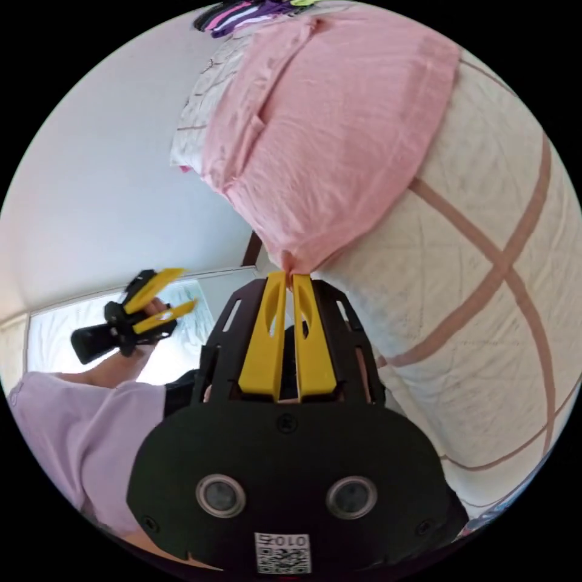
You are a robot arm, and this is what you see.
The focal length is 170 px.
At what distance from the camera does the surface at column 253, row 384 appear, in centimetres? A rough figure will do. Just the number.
6
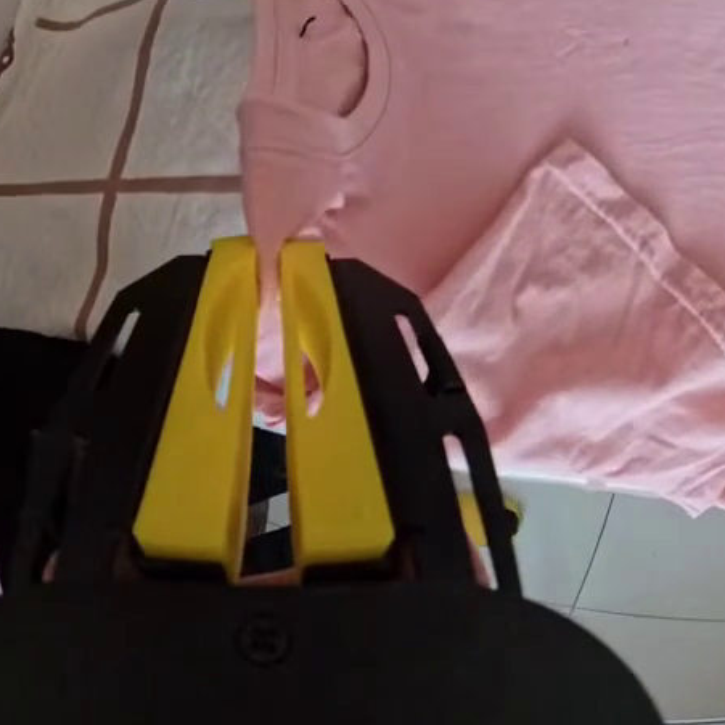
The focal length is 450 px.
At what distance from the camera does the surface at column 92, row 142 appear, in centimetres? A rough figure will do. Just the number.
28
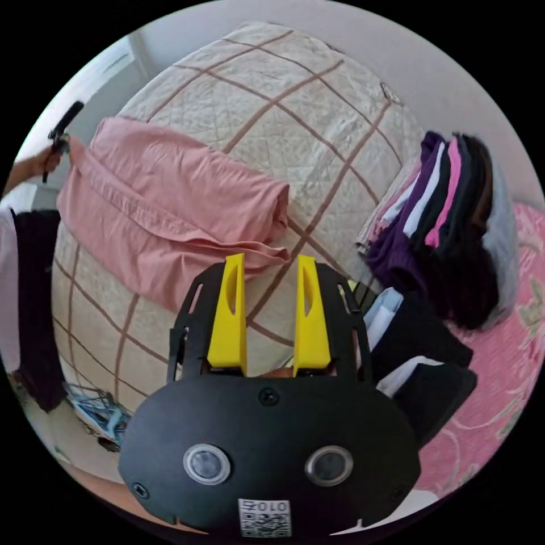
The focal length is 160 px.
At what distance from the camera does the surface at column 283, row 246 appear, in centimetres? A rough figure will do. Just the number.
26
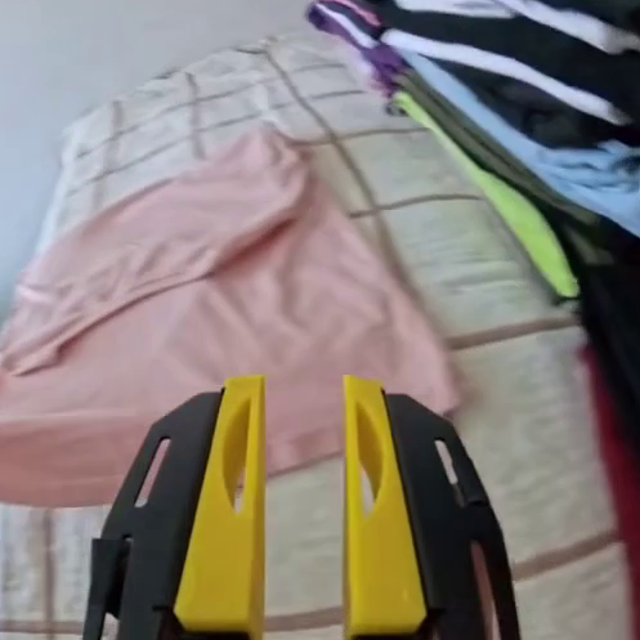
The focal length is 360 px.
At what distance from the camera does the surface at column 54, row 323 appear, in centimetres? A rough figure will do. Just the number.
36
